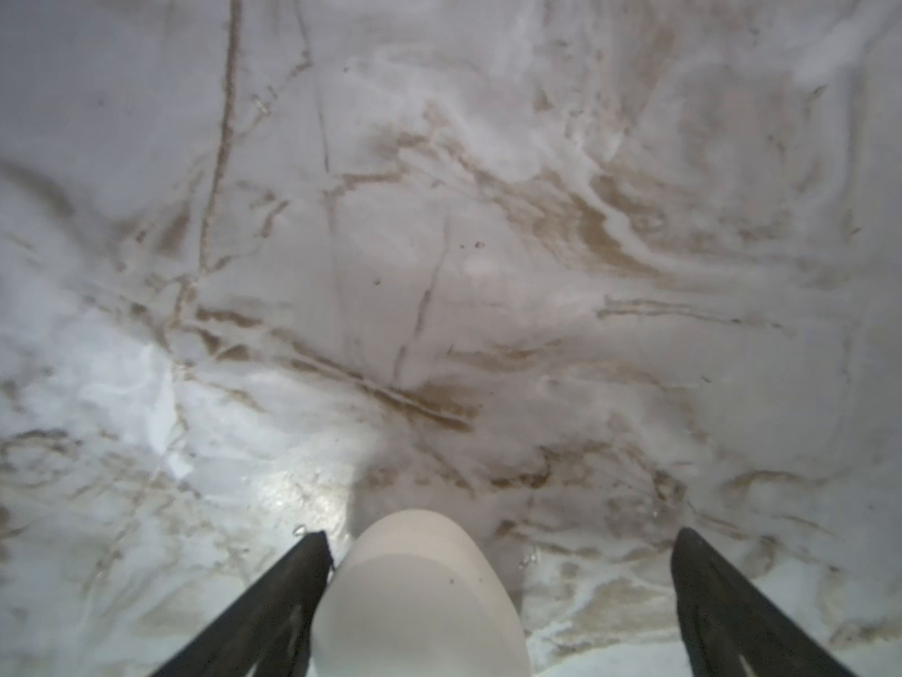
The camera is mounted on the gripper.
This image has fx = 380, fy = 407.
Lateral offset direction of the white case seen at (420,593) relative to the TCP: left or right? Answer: Left.
